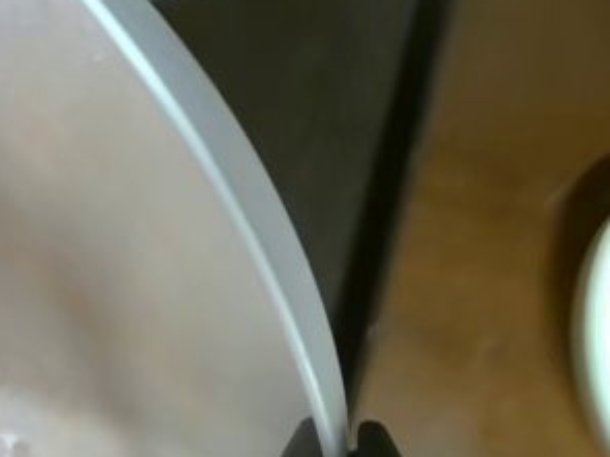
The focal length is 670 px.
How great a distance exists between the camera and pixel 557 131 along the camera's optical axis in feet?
1.112

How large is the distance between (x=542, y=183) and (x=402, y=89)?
0.087 m

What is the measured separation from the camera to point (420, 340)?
11.50 inches

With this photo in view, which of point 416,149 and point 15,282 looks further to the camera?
point 416,149

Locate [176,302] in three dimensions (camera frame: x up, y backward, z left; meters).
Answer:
(-0.012, -0.109, 0.020)

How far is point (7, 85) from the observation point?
10.0cm

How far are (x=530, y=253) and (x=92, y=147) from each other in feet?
0.860

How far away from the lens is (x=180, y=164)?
98mm

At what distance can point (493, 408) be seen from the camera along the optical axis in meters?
0.300

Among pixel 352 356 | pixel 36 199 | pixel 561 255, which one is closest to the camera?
pixel 36 199

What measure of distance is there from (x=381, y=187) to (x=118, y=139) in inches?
8.15

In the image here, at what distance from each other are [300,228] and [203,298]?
0.583 feet

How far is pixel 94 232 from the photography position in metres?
0.107

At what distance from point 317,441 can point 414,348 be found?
212mm

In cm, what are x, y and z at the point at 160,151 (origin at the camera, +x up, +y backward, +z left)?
(1.1, -9.9, 2.1)

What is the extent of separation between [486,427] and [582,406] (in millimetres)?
56

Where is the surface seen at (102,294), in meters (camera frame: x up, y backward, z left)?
(-0.011, -0.112, 0.033)

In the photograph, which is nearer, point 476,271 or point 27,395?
point 27,395

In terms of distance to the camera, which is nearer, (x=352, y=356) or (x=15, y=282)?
(x=15, y=282)

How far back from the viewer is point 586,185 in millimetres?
340

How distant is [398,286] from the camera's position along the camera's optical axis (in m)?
0.293

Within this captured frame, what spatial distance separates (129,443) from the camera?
12.3cm

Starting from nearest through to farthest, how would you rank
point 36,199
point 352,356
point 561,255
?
point 36,199
point 352,356
point 561,255
